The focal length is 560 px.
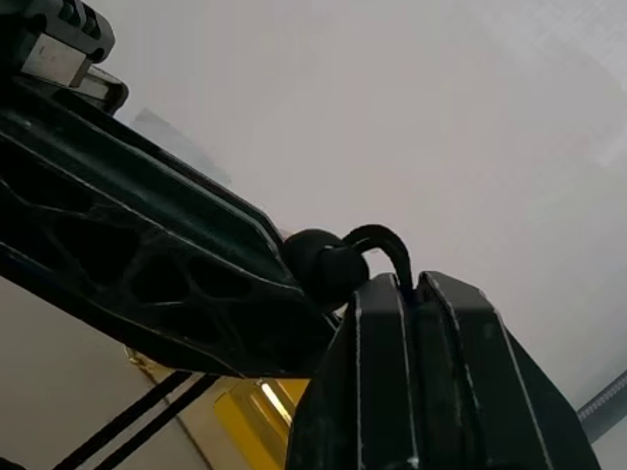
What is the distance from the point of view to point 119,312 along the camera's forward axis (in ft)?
0.305

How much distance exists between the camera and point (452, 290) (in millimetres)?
80

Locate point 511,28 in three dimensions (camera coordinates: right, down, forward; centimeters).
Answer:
(21.4, -22.3, 58.8)

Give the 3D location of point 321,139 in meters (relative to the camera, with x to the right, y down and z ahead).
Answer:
(0.010, -0.111, 0.644)

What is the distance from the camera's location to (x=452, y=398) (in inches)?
2.58

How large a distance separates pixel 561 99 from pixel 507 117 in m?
0.060

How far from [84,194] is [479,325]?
61 millimetres

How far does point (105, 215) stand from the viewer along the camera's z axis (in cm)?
8.7

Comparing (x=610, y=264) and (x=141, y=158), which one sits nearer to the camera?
(x=141, y=158)

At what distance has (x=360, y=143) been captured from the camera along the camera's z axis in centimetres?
64.0

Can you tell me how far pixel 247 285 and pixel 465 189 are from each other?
22.55 inches

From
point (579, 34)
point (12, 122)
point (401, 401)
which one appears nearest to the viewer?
point (401, 401)

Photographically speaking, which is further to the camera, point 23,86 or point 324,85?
point 324,85

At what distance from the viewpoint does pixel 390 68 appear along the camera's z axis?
619 mm

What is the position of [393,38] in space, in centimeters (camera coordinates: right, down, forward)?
(8.9, -21.7, 61.2)

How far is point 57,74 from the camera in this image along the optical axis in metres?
0.110

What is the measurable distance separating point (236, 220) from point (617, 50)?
618 millimetres

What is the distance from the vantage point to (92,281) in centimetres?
9.1

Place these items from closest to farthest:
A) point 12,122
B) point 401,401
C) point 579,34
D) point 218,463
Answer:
1. point 401,401
2. point 12,122
3. point 218,463
4. point 579,34

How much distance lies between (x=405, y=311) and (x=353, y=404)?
0.061 ft

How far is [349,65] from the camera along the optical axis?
625 mm

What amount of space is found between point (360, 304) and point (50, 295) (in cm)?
5.2

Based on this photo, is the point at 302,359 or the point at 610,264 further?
the point at 610,264
